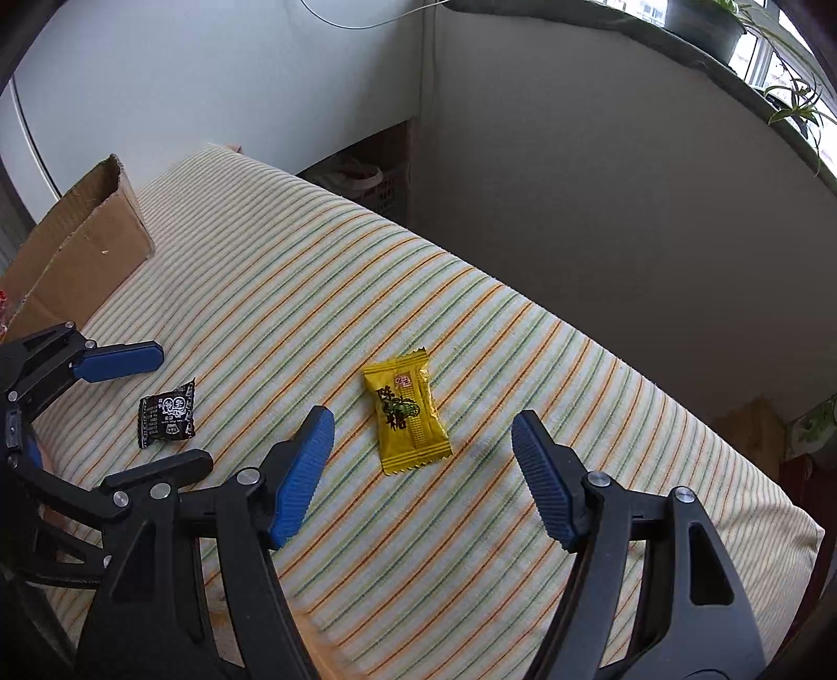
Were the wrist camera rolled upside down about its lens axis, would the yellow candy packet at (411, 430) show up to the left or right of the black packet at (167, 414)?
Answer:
left
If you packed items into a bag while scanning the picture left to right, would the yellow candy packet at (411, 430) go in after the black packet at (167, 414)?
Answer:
yes
